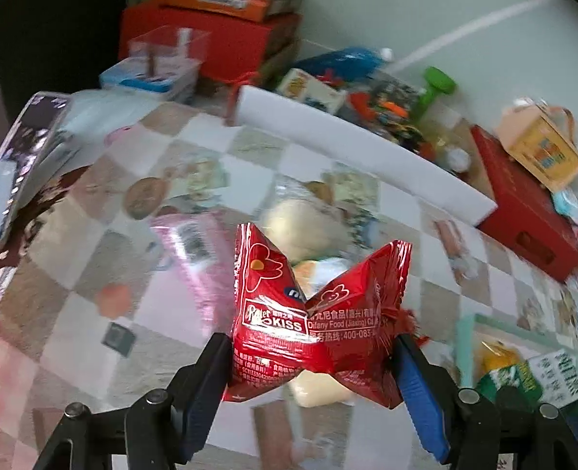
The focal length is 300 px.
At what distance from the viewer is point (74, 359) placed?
0.165 metres

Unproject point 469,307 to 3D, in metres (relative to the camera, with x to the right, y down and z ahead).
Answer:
(0.212, 0.082, 0.296)

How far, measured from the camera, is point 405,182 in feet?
1.301

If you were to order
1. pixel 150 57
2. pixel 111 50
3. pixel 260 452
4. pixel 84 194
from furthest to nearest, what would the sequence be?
pixel 111 50
pixel 150 57
pixel 84 194
pixel 260 452

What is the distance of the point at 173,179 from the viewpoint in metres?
0.282

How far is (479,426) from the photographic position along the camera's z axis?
0.169 feet

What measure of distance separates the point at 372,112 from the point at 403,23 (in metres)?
0.244

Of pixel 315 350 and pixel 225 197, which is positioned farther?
pixel 225 197

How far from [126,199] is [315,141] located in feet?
0.820

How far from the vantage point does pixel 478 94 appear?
51.8 centimetres

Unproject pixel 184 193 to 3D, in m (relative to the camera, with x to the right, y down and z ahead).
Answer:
(-0.102, -0.041, 0.276)

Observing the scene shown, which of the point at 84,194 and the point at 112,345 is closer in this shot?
the point at 112,345

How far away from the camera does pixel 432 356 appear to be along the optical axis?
0.250m

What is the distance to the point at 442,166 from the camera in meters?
0.465

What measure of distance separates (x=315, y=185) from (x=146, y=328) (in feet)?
0.742

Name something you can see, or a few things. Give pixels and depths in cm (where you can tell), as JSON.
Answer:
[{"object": "pale round bun", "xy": [296, 225], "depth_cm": 23.2}, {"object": "red Kiss snack packet", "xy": [311, 321], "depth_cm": 9.0}, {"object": "phone", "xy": [16, 171]}, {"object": "pink packet", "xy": [195, 249], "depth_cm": 20.7}]

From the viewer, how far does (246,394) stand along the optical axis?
99 mm

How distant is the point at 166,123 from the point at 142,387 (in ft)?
0.946
